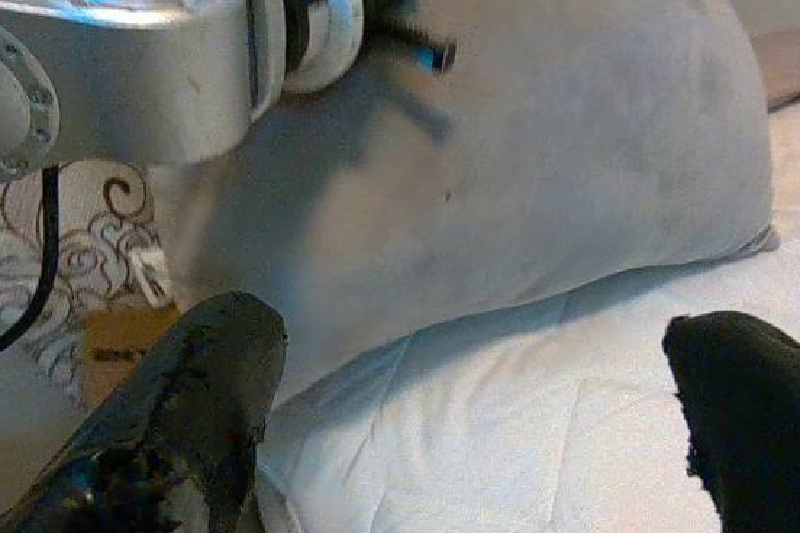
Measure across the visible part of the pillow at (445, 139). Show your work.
Physical size ~ 34.3 cm
Edge pixels: (159, 232), (747, 43)
Size in pixels = sqrt((747 - 159)**2 + (232 - 43)**2) = 618 px
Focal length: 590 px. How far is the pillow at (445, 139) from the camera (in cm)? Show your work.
Depth = focal length * physical size / size in pixels = 590 * 34.3 / 618 = 32.7 cm
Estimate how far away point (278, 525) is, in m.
0.344
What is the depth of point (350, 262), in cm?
27.0
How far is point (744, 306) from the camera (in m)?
0.386
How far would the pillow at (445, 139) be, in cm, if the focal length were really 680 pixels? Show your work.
Depth = focal length * physical size / size in pixels = 680 * 34.3 / 618 = 37.7 cm
